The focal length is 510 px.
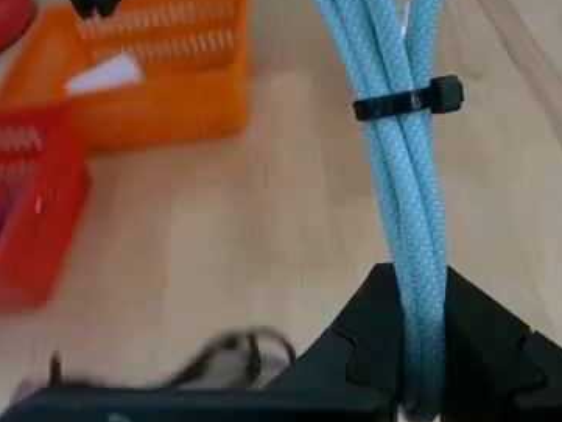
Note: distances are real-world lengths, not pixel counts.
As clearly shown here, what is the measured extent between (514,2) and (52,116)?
1.118 feet

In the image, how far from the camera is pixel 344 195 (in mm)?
294

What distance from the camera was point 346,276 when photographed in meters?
0.26

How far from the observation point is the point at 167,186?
1.077ft

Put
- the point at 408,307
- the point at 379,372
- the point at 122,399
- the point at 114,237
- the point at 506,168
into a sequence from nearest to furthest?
the point at 122,399
the point at 379,372
the point at 408,307
the point at 506,168
the point at 114,237

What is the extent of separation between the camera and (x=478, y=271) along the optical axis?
0.808 ft

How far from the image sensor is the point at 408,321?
0.266ft

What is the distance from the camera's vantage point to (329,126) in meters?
0.33

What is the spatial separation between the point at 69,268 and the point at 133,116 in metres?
0.10

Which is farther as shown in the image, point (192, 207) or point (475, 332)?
point (192, 207)

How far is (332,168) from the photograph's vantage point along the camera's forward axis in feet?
1.01

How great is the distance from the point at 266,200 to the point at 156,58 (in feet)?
0.56

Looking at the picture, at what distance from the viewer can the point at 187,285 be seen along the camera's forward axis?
0.917 ft

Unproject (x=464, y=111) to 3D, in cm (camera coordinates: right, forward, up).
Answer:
(11.9, 31.4, 6.5)

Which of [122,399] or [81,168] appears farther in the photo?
[81,168]

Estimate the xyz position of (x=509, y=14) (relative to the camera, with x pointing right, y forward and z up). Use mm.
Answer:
(177, 366, 152)

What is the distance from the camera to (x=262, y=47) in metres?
0.40

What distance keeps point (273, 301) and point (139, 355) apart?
0.229ft

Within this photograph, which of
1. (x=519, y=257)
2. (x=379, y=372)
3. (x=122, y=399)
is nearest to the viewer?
(x=122, y=399)

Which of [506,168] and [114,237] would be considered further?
[114,237]

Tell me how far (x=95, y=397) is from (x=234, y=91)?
282mm

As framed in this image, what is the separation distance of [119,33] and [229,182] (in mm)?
161

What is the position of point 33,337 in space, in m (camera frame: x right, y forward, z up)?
(-0.127, 0.281, -0.065)
